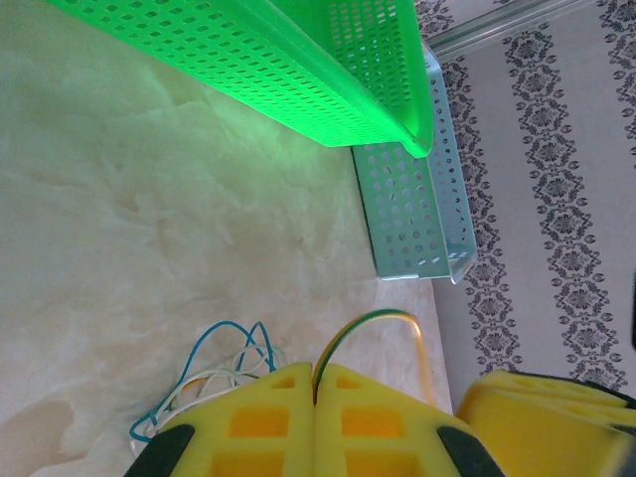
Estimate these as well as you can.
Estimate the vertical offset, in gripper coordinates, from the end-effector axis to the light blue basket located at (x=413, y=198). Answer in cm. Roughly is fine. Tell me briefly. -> Shift 7 centimetres down.
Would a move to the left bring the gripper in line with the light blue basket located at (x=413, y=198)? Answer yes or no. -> No
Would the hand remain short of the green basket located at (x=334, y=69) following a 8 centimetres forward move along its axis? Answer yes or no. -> Yes
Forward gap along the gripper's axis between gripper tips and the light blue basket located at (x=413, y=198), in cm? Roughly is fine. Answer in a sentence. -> To be level with the light blue basket located at (x=413, y=198), the gripper must still advance 32 centimetres.
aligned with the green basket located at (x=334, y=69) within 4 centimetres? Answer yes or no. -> No
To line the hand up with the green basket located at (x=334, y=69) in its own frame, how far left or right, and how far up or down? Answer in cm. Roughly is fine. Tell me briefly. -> Move the gripper 1 centimetre right and 6 centimetres up.
